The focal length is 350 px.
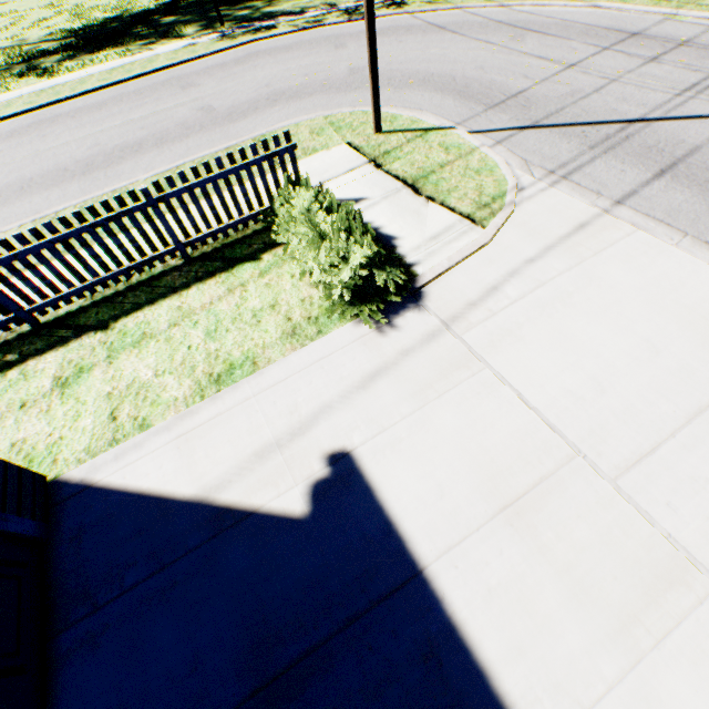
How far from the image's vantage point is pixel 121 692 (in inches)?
111

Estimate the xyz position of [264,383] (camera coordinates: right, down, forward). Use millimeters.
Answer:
(-1121, 365, 4402)

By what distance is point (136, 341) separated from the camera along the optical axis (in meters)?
5.13

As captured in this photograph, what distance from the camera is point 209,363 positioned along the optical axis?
4.71 m

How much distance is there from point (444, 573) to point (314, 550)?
1164 mm

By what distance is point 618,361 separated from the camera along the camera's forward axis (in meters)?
3.92

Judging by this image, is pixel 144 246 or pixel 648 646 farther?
pixel 144 246

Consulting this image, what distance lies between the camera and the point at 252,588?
3.13 m

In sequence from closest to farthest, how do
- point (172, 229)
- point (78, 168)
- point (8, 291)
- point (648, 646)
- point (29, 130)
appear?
point (648, 646)
point (172, 229)
point (8, 291)
point (78, 168)
point (29, 130)

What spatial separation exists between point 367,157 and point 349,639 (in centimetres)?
771

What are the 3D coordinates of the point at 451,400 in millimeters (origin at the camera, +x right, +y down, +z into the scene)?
(1080, 512, 3951)

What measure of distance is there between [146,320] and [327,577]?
443cm

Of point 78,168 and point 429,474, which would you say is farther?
point 78,168

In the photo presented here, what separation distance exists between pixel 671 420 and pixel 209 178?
21.8 feet

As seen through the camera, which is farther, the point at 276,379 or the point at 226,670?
the point at 276,379

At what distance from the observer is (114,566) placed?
11.1 feet

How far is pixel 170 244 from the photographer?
232 inches

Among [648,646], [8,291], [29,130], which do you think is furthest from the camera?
[29,130]

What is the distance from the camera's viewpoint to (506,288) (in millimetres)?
4766

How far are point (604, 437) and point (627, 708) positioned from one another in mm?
2024

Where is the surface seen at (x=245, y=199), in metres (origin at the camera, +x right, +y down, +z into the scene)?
(-1.86, -2.63, 6.03)

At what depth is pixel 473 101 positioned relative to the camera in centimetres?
841

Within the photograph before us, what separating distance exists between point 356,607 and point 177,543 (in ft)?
5.94
